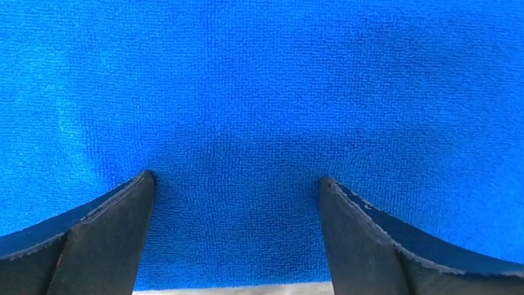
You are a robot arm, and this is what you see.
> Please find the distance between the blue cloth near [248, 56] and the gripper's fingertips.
5.1 centimeters.
